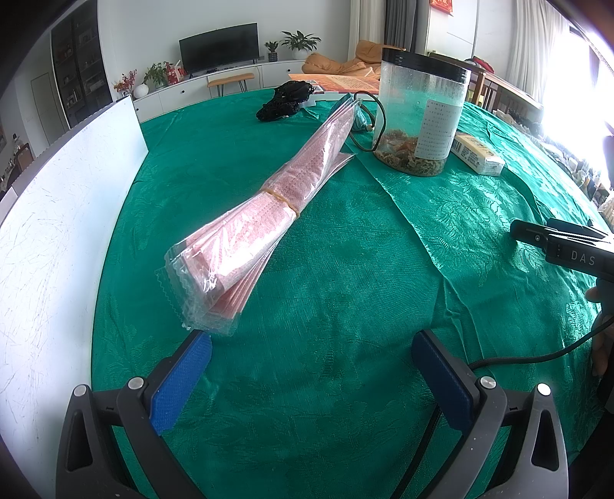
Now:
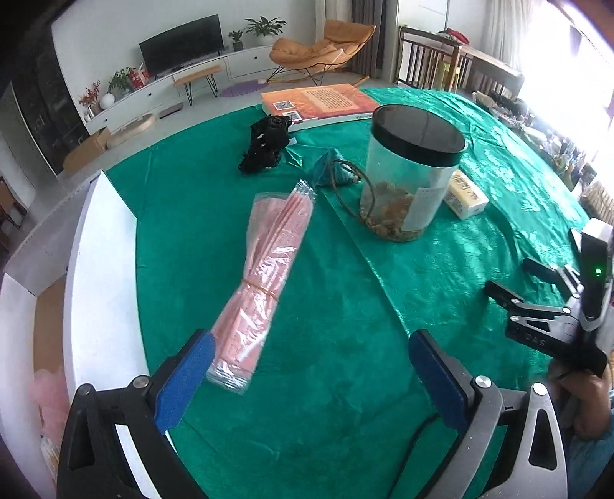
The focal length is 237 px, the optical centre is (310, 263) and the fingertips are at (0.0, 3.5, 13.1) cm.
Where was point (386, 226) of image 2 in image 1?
[399, 156]
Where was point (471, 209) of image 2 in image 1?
[487, 162]
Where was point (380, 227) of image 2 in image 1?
[392, 157]
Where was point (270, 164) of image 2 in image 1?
[287, 112]
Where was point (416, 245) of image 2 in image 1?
[432, 180]
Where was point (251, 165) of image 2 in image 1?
[269, 111]
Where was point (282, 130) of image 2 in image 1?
[303, 85]
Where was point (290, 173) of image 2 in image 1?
[306, 122]
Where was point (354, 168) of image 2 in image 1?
[369, 115]
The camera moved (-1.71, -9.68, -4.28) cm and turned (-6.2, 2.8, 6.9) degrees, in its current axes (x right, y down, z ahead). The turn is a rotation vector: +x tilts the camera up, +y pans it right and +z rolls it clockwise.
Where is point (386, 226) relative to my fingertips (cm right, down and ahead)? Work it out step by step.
Same point in image 1: (399, 156)
Lens distortion: too large to triangulate
Depth ≈ 23.2 cm
Right of the camera ≈ 7.8 cm
Down from the camera ≈ -3.8 cm
Offset = (right, down, depth) - fingertips = (7.8, -3.8, 23.2) - (0.0, 3.5, 13.1) = (7.8, -7.3, 10.1) cm
Would closing now pinch that exact spot? no
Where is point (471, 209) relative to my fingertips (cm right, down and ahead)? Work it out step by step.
Same point in image 1: (487, 162)
Lens distortion: too large to triangulate
Depth ≈ 23.7 cm
Right of the camera ≈ 19.8 cm
Down from the camera ≈ -6.7 cm
Offset = (right, down, depth) - fingertips = (19.8, -6.7, 23.7) - (0.0, 3.5, 13.1) = (19.8, -10.2, 10.6) cm
Would closing now pinch that exact spot? no
